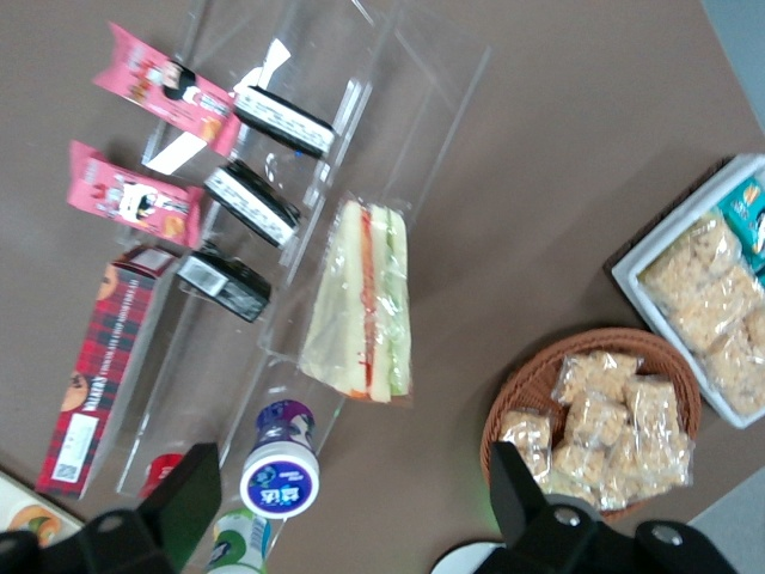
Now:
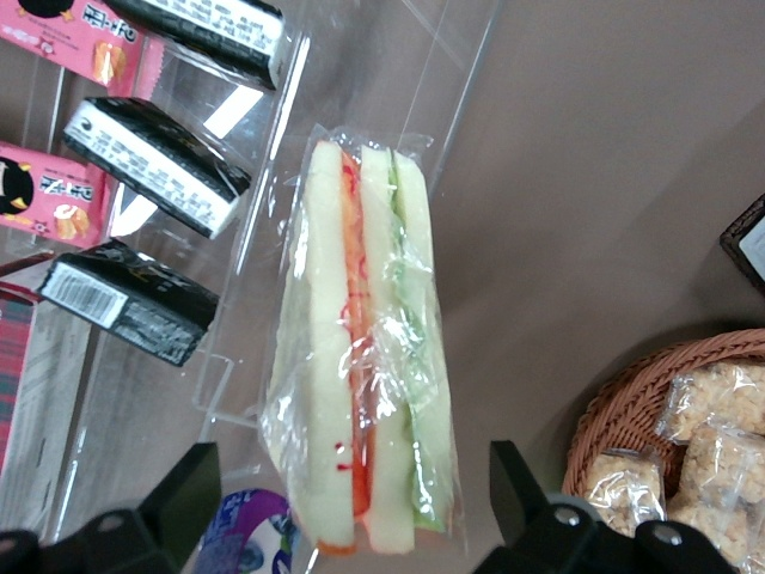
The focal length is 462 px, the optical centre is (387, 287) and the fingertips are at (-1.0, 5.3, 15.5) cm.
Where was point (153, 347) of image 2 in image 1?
[237, 309]
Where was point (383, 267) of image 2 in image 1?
[381, 273]
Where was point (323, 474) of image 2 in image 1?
[352, 363]
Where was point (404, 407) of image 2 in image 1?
[389, 341]
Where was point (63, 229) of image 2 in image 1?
[166, 230]
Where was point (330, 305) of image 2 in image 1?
[355, 291]
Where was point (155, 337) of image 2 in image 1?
[240, 304]
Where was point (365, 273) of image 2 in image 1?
[372, 276]
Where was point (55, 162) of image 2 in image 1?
[167, 187]
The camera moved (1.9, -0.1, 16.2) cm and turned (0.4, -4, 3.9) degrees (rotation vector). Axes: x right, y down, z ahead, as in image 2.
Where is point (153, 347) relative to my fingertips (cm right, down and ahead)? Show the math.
Match in image 1: (237, 309)
Lens distortion: small
Without the rotation = (237, 309) rotated by (-0.4, 4, -3.9) degrees = (274, 321)
Shift in x = 274 - 153 = 121 px
Pixels from centre = 274 - 387 = -113 px
Depth = (focal length * move right - pixels from centre * move ahead) / shift = (462 * 1.9 - (-113) * 16.2) / 121 = (877.8 - (-1830.6)) / 121 = 2708.4 / 121 = 22.4 cm
Right of the camera = (x - centre x) * depth / focal length = (153 - 387) * 22.4 / 462 = -11.3 cm
Down from the camera = (y - centre y) * depth / focal length = (347 - 287) * 22.4 / 462 = 2.9 cm
Offset = (right, down, depth) - fingertips = (-11.3, 2.9, 22.4) - (-1.0, 5.3, 15.5) = (-10.3, -2.4, 6.9) cm
Between the fingers? no
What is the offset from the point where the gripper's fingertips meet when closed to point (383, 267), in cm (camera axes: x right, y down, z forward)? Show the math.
Match in image 1: (381, 273)
Lens distortion: small
Without the rotation = (381, 273) rotated by (-0.4, 4, -3.9) degrees = (412, 276)
Shift in x = 412 - 383 = 29 px
Pixels from centre = 412 - 387 = 25 px
Depth = (focal length * move right - pixels from centre * move ahead) / shift = (462 * 1.9 - 25 * 16.2) / 29 = (877.8 - 405) / 29 = 472.8 / 29 = 16.3 cm
Right of the camera = (x - centre x) * depth / focal length = (383 - 387) * 16.3 / 462 = -0.1 cm
Down from the camera = (y - centre y) * depth / focal length = (267 - 287) * 16.3 / 462 = -0.7 cm
Offset = (right, down, depth) - fingertips = (-0.1, -0.7, 16.3) - (-1.0, 5.3, 15.5) = (0.9, -6.0, 0.8) cm
Between the fingers? no
